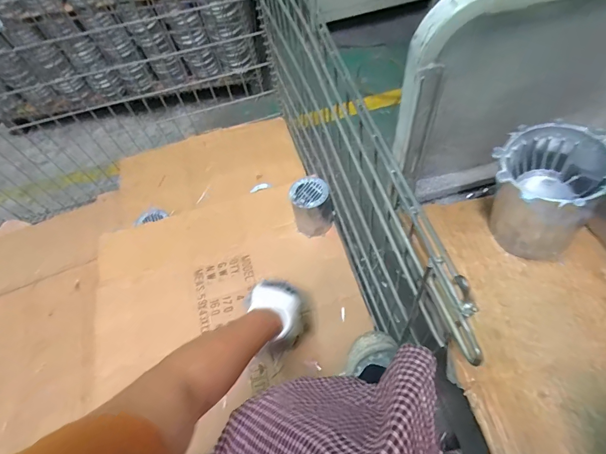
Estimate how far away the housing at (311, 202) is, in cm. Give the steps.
Edges: (304, 177), (320, 235)
True span ≈ 14.2 cm
Apparent span = √((320 - 304)² + (235 - 177)²) = 60 px
Focal length ≈ 370 px
Depth = focal length × true span / apparent span = 370 × 14.2 / 60 = 87.6 cm
